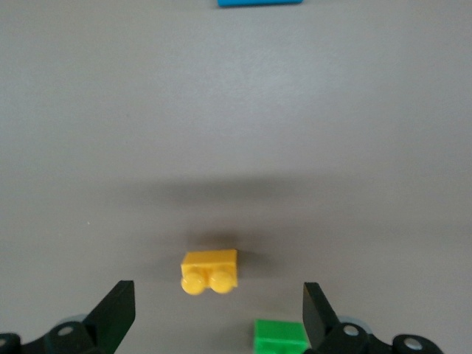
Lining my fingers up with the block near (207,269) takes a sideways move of 1.0 in to the left.
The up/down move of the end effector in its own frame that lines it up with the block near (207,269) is 2.1 in down.
